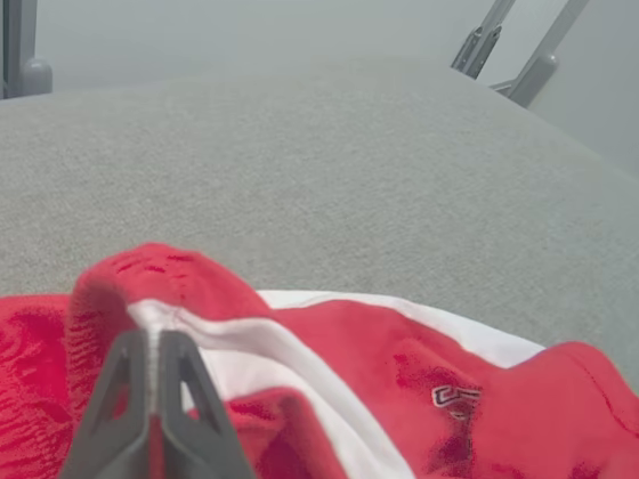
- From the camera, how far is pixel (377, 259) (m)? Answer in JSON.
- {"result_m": 0.314}
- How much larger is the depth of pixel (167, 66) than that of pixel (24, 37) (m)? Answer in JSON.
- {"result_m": 0.172}
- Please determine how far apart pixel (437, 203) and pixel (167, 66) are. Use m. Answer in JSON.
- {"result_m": 0.515}
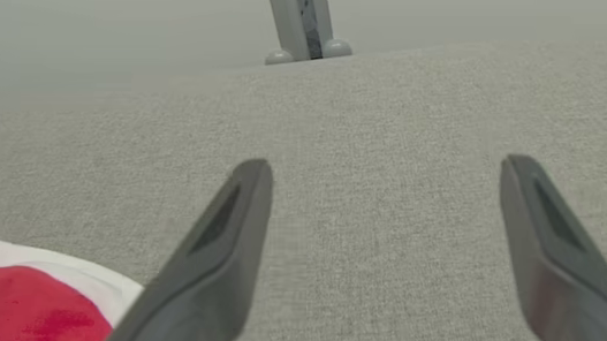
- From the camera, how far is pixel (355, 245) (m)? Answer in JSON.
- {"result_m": 0.267}
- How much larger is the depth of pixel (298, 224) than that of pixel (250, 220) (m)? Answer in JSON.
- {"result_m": 0.192}
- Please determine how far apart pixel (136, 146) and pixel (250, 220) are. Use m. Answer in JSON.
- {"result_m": 0.293}
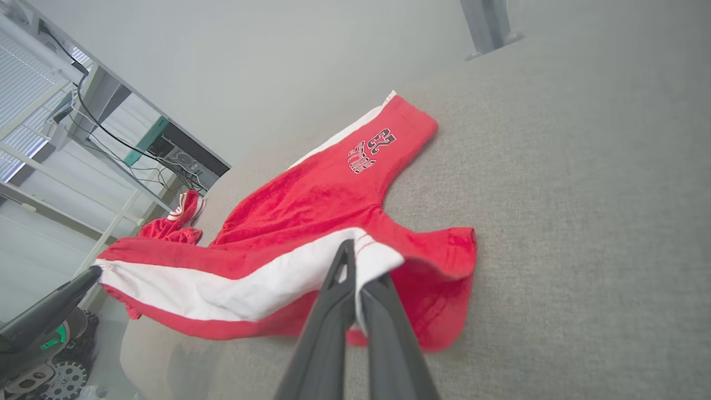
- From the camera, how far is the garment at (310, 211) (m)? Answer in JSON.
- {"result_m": 0.301}
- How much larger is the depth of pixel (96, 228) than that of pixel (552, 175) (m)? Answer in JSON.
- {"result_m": 2.024}
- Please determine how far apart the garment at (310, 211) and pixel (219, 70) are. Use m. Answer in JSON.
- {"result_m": 0.707}
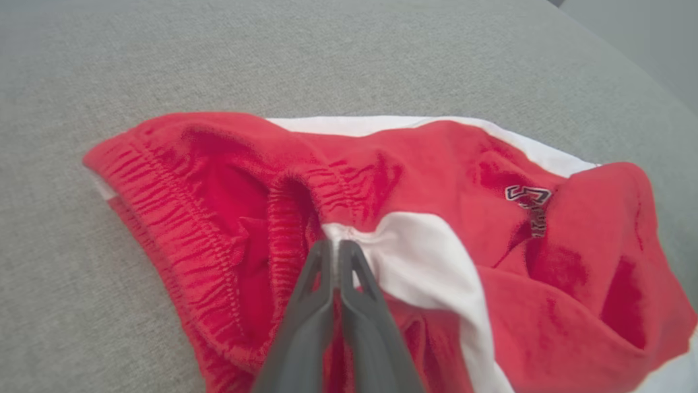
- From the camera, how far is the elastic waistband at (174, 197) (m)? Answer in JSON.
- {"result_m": 0.115}
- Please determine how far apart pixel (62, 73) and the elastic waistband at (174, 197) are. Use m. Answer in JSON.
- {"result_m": 0.130}
